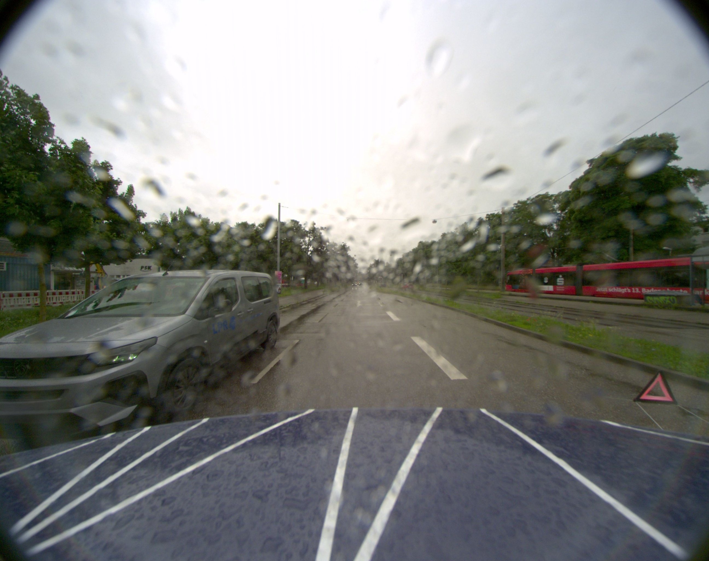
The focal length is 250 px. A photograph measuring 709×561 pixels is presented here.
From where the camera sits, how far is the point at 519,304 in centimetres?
2023

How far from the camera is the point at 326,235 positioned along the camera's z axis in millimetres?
42216

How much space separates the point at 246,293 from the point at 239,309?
612mm

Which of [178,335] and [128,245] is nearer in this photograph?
[178,335]

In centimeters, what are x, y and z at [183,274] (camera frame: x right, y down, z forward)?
(-1772, -88, 2563)

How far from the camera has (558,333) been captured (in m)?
6.81

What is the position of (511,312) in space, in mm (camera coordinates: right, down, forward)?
(6531, 1229, 10466)

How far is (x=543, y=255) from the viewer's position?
42.6 meters

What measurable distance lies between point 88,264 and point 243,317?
18.6m

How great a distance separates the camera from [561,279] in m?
27.4

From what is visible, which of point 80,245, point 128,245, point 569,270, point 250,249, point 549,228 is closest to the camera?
point 80,245

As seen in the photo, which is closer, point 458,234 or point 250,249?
point 250,249

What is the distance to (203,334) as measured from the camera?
11.2ft

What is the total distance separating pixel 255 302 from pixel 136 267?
51367 mm

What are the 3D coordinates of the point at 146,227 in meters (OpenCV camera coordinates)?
(-15.38, -4.11, 18.29)

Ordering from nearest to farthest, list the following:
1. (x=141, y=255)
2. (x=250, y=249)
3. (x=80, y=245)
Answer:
(x=80, y=245) → (x=141, y=255) → (x=250, y=249)

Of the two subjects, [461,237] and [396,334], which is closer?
[396,334]

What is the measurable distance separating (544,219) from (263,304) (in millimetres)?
57739

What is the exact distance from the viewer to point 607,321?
1088cm

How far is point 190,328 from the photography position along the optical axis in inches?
127

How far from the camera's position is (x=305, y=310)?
1548 centimetres

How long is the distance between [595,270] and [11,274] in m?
54.6

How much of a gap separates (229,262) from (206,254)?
1337 millimetres
